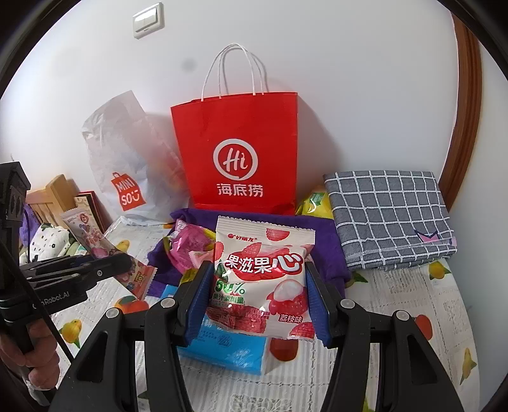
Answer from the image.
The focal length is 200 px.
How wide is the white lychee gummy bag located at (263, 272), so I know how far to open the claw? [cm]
5.1 cm, roughly.
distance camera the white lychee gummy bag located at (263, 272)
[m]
It's 0.102 m away.
